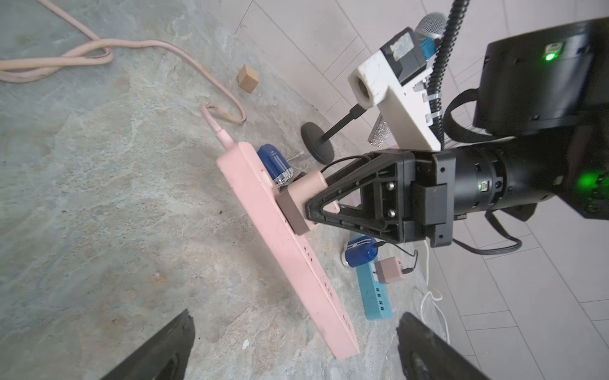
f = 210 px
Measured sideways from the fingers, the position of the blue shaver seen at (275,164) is 3.3 cm to the left.
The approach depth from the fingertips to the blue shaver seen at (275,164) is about 26.9 cm.
